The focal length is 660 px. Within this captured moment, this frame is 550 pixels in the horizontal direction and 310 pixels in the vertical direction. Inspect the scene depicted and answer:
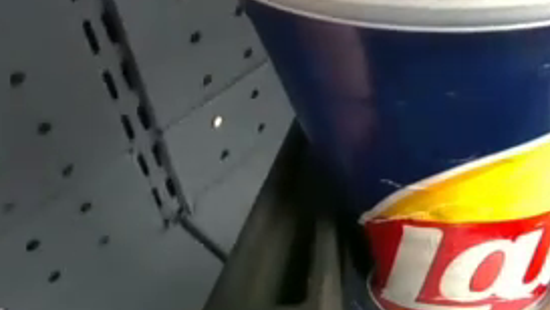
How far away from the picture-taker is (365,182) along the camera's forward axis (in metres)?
0.084

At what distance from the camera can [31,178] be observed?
289mm

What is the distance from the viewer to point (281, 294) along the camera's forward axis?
0.279ft

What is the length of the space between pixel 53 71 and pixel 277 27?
0.210 meters

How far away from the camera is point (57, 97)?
0.274m

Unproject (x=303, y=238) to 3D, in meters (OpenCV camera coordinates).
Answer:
(0.004, 0.011, 0.093)

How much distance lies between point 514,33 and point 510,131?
1.4 centimetres

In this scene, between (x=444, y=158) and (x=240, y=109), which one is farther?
(x=240, y=109)

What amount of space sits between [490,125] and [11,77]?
22.5 cm

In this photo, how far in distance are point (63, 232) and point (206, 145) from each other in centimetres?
7.5

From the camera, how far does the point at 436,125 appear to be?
0.071 meters

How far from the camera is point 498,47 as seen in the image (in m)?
0.062

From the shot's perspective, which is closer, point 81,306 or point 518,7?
point 518,7

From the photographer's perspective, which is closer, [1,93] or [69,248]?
[1,93]

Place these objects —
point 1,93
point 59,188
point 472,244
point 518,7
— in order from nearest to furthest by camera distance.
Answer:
1. point 518,7
2. point 472,244
3. point 1,93
4. point 59,188

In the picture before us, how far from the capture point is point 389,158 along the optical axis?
0.078m

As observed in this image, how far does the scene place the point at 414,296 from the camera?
0.095m

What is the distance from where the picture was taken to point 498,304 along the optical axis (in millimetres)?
93

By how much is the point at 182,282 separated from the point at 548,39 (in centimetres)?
28.5

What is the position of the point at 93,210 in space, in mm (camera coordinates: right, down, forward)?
(-78, 24, 318)

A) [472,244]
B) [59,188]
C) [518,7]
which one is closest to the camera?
[518,7]

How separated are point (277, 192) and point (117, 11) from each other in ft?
0.615

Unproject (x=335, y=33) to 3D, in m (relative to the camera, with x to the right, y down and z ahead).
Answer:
(0.007, -0.013, 0.068)
